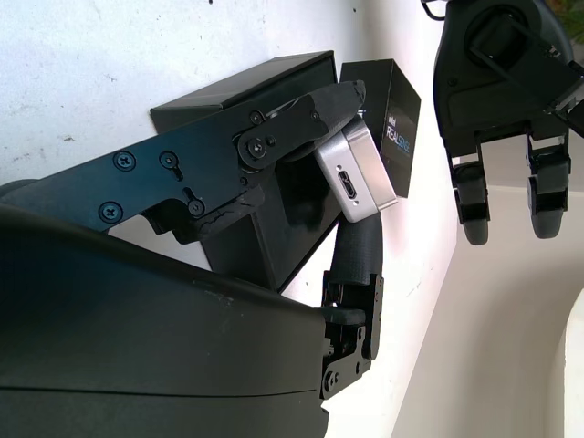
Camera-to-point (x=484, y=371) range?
30 inches
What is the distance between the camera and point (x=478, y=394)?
29 inches
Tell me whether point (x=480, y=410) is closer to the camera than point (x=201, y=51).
no
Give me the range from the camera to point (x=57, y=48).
5 inches
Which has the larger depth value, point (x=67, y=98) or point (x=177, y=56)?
point (x=177, y=56)
